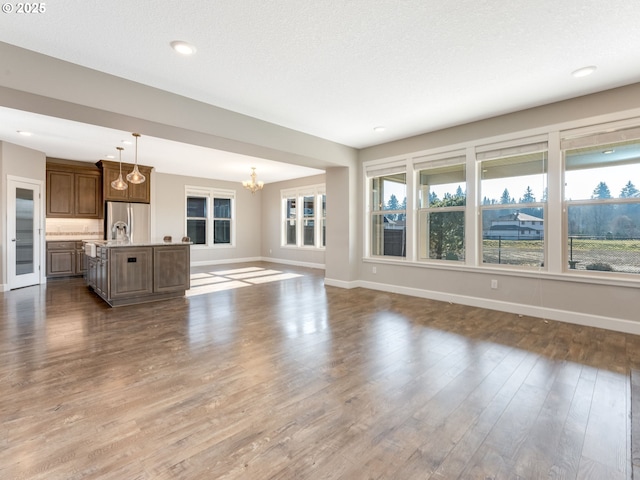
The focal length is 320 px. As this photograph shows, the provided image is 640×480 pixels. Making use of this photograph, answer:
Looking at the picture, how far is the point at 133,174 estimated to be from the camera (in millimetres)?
5176

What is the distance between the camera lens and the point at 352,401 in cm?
217

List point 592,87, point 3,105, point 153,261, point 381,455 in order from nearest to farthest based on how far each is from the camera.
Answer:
point 381,455, point 3,105, point 592,87, point 153,261

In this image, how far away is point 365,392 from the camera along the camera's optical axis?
7.51 ft

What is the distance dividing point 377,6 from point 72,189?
317 inches

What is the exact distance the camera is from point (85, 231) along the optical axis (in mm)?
7961

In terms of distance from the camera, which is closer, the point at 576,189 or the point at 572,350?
the point at 572,350

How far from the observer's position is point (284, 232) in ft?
34.8

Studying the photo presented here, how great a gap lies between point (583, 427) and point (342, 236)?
471 centimetres

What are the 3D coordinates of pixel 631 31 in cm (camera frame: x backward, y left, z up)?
(-260, -255, 170)

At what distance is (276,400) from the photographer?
7.16ft

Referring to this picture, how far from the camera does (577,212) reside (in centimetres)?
402

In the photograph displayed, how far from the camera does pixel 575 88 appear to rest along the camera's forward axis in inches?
144

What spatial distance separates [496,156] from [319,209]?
18.2ft

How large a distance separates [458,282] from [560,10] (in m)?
3.56

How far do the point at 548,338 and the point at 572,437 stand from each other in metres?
1.92

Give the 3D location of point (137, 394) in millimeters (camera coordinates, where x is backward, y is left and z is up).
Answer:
(-2256, 1294, -1096)

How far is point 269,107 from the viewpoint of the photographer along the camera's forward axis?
4148 mm

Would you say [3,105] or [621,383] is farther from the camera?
[3,105]

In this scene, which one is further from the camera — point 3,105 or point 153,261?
point 153,261

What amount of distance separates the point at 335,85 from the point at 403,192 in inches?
108

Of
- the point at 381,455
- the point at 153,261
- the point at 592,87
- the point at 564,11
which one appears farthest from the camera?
the point at 153,261

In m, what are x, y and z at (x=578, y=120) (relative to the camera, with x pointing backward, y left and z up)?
(-3.88, -3.15, 1.46)
